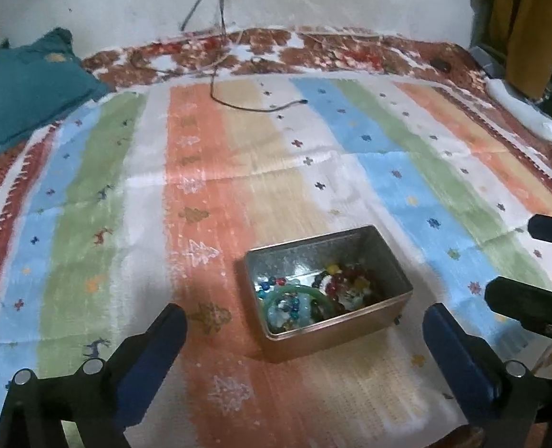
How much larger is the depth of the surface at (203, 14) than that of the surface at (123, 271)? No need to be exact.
20 inches.
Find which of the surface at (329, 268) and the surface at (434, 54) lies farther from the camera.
That's the surface at (434, 54).
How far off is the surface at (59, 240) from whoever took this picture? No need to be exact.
13 inches or so.
